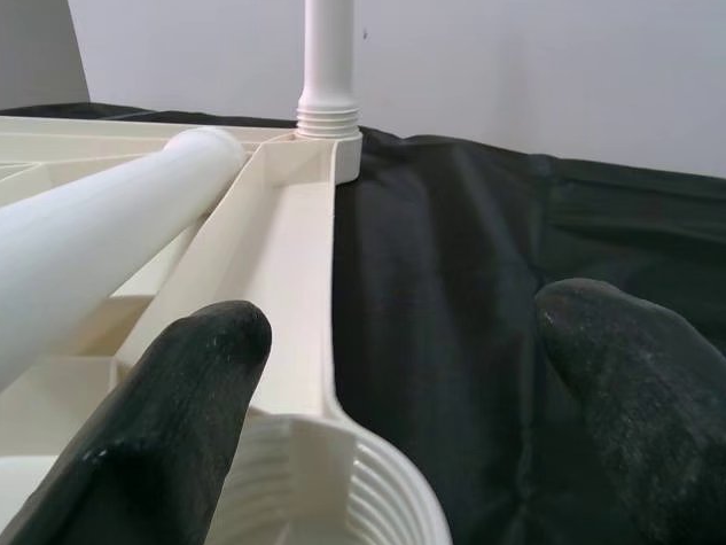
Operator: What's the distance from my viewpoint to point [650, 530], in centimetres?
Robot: Close to 6.5 cm.
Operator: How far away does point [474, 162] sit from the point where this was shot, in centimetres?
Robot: Close to 37.9 cm.
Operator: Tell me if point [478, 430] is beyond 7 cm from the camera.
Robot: Yes.
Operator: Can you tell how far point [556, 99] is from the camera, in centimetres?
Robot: 46.8 cm from the camera.
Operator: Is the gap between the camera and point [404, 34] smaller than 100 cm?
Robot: Yes.
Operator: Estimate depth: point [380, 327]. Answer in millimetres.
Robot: I'd estimate 195 mm.
